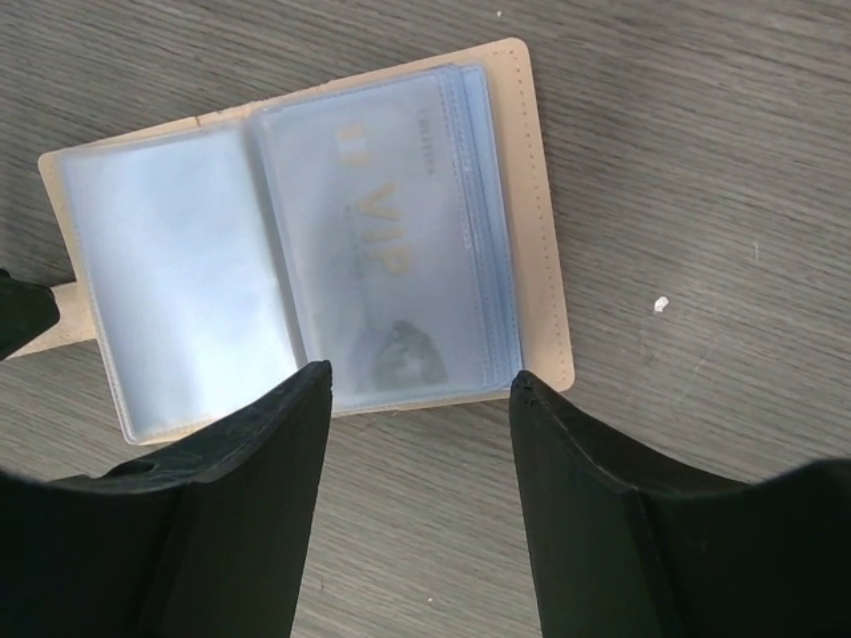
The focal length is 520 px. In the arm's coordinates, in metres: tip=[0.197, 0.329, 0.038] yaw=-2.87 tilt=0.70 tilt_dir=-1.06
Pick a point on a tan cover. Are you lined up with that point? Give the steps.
Tan cover: pixel (545, 338)
Where the gripper would land if it went straight down: (426, 368)
Error right in the picture ≈ 0.036 m
Error up in the picture ≈ 0.010 m
Picture right, in the arm's axes = (cos(yaw), sin(yaw)) = (cos(-2.87), sin(-2.87)) = (-0.963, -0.268)
Picture up, in the arm's axes = (-sin(yaw), cos(yaw)) = (0.268, -0.963)
Move = error right × picture right + error up × picture up = 0.036 × (-0.963, -0.268) + 0.010 × (0.268, -0.963) = (-0.032, -0.019) m
Target = tip + move = (0.197, 0.329) + (-0.032, -0.019) = (0.165, 0.310) m
Length of the move = √((-0.032)² + (-0.019)²) = 0.037 m
Lined up (within 0.02 m)? 0.037 ≥ 0.02, so no
